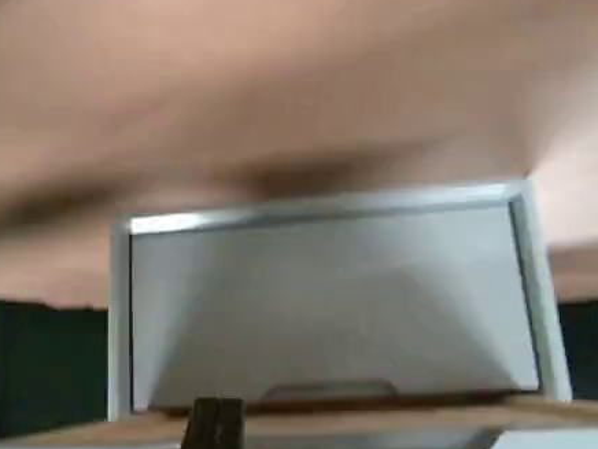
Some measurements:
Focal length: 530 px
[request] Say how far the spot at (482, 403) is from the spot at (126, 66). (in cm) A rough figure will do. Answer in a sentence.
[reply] distance from the spot at (482, 403) to the spot at (126, 66) is roughly 34 cm
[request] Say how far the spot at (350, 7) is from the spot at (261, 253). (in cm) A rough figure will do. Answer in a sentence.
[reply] distance from the spot at (350, 7) to the spot at (261, 253) is roughly 25 cm
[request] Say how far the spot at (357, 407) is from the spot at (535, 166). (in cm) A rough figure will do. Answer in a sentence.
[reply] distance from the spot at (357, 407) to the spot at (535, 166) is roughly 23 cm
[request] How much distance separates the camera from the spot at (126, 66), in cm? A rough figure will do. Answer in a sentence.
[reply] Seen from the camera, the spot at (126, 66) lies at a depth of 25 cm.
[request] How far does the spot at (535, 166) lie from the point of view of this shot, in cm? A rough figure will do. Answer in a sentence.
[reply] The range from the camera to the spot at (535, 166) is 43 cm.
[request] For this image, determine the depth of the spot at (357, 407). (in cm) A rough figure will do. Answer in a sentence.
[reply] The distance between the lens and the spot at (357, 407) is 41 cm.
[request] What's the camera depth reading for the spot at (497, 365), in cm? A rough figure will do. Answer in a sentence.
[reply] The distance from the camera to the spot at (497, 365) comes out to 41 cm.
